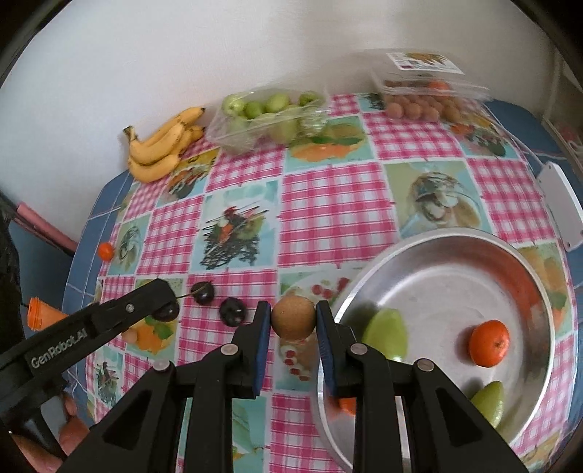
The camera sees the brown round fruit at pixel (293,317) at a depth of 0.111 m.
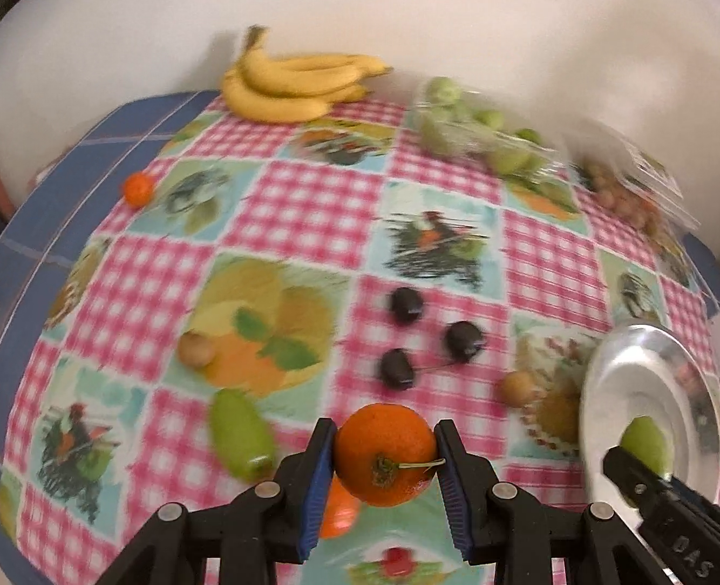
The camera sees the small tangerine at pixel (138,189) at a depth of 0.269 m.
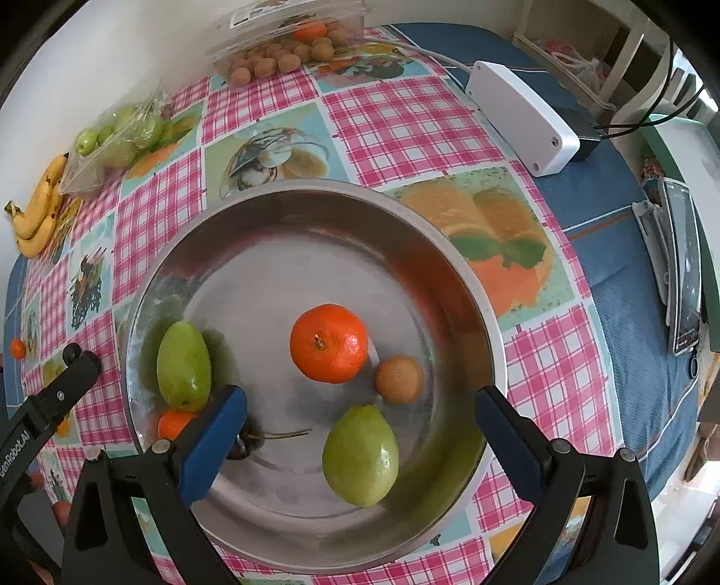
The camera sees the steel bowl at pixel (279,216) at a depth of 0.158 m.
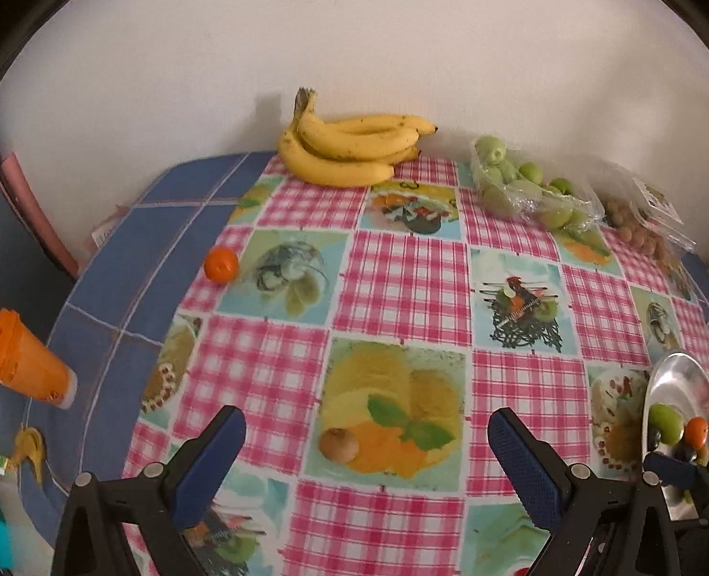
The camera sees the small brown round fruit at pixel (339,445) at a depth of 0.170 m.
